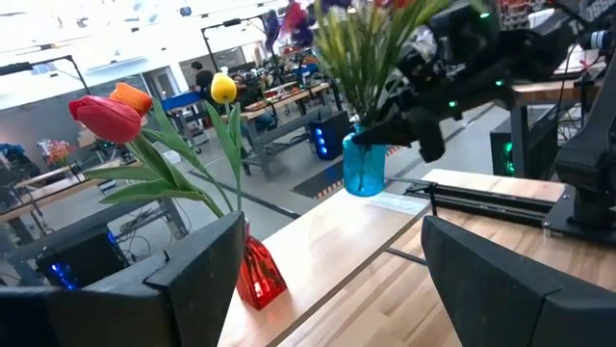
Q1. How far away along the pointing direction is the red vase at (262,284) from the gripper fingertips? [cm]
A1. 23.7 centimetres from the fingertips.

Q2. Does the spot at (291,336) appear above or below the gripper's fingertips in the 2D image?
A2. In the 2D image, the spot at (291,336) is below the gripper's fingertips.

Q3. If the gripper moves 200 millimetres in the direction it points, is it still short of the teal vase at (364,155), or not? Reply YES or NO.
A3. YES

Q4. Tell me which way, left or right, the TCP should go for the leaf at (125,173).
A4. Left, as far as I can tell.

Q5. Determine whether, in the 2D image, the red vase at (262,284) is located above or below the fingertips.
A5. The red vase at (262,284) appears below the fingertips in the 2D image.

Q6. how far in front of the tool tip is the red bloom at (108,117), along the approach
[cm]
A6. About 13.2 centimetres.

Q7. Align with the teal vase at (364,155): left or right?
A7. Right, I think.

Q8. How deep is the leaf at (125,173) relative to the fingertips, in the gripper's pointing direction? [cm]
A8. Something like 18.4 centimetres.

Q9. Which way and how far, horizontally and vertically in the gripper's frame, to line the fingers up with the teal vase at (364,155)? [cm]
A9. Go 7.0 centimetres to the right and 7.5 centimetres down.

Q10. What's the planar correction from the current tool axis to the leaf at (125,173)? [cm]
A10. The in-plane displacement from the gripper axis to the leaf at (125,173) amounts to 18.8 centimetres to the left and 4.4 centimetres down.

